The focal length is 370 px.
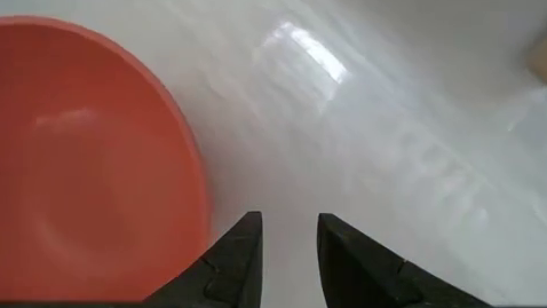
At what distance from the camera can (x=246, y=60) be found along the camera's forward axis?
213 millimetres

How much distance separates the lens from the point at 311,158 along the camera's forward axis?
21.1 cm

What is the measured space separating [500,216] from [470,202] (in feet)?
0.058

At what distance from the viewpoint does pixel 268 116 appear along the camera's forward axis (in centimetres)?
21.3

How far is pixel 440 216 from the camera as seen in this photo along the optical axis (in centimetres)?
20.8

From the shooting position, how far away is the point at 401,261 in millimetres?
76

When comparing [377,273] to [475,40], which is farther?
[475,40]

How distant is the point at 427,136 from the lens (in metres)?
0.208

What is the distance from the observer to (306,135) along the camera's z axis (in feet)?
0.694

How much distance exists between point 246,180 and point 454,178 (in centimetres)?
11.5

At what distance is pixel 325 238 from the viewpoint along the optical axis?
9.5 centimetres

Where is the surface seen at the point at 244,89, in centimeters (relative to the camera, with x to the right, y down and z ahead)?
(-1.7, -3.6, 21.3)

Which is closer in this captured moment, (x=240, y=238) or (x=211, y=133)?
(x=240, y=238)

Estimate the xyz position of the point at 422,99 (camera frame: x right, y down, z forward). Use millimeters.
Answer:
(81, -30, 208)

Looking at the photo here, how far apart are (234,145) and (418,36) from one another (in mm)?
118

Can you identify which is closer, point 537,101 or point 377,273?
point 377,273

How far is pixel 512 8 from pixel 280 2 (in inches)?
4.87

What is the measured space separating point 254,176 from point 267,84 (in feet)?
0.174

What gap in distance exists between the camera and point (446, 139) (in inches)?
8.18

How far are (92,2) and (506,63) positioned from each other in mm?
236

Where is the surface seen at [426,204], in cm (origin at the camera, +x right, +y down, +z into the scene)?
(8.4, 2.8, 20.8)
